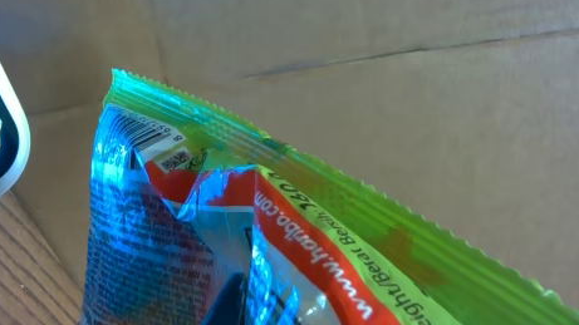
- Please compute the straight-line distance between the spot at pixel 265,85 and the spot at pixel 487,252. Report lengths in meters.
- Approximately 0.177 m.
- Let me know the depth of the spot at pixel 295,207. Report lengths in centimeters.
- 8.7 cm or so.
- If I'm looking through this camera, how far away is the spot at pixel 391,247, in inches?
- Looks like 3.8 in.
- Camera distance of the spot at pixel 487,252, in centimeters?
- 26.8 cm from the camera.
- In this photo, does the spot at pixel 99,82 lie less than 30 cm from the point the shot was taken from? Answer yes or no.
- yes
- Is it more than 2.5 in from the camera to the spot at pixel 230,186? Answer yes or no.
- yes
